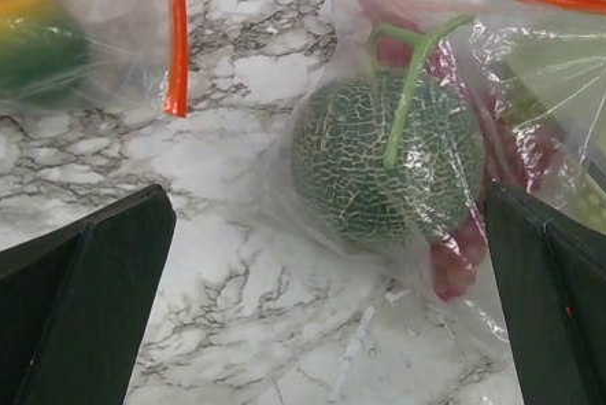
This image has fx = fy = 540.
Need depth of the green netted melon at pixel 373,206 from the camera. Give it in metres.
0.285 m
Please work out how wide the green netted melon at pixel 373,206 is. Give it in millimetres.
109 mm
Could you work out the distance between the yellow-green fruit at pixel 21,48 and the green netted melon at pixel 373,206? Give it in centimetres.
22.0 cm
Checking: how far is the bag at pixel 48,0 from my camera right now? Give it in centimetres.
33.9 cm
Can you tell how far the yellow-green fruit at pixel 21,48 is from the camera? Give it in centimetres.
30.6 cm
